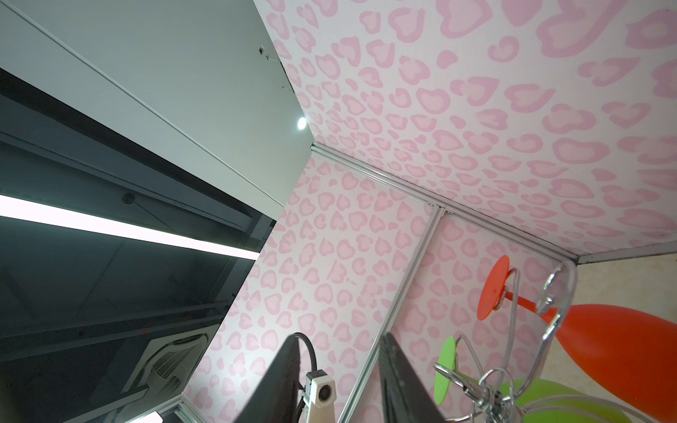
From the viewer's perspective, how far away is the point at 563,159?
44.6cm

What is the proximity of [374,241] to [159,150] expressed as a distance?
154.1 centimetres

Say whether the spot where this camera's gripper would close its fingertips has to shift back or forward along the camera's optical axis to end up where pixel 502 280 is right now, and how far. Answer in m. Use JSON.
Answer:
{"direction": "forward", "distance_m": 0.150}

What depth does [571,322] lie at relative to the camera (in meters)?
0.232

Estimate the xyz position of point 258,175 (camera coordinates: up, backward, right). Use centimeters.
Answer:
(36.0, -242.8, -80.2)

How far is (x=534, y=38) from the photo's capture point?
12.35 inches

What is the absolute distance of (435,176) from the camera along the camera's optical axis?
29.38 inches

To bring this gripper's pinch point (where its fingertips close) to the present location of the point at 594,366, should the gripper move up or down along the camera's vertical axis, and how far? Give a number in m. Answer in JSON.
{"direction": "down", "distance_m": 0.083}

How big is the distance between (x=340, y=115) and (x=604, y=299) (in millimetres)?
786

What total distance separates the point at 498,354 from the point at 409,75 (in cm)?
78.1

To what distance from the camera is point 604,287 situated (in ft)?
1.796

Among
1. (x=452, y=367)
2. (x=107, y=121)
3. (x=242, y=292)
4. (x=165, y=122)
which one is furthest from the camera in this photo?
(x=165, y=122)

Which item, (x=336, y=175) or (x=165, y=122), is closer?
(x=336, y=175)

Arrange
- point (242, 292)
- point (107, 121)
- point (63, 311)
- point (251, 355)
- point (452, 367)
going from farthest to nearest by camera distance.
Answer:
point (63, 311) → point (107, 121) → point (242, 292) → point (251, 355) → point (452, 367)

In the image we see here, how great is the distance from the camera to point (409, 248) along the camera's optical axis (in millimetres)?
840

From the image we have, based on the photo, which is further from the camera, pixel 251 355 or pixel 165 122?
pixel 165 122

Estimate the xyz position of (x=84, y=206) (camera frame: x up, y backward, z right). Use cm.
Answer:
(4.9, -192.9, -205.7)

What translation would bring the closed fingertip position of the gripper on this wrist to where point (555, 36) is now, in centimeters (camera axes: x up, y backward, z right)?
(26.0, -20.5, 27.9)

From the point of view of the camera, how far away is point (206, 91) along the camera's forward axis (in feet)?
5.393

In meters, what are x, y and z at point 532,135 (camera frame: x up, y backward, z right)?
(0.135, -0.438, 0.362)

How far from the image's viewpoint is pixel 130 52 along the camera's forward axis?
1.235m

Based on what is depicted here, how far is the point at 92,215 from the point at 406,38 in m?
1.816

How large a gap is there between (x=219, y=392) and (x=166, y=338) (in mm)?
1942

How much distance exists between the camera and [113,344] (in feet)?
7.369

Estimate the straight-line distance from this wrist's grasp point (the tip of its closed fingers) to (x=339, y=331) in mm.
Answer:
804

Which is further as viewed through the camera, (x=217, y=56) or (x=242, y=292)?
(x=217, y=56)

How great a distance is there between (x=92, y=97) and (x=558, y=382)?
206.5 cm
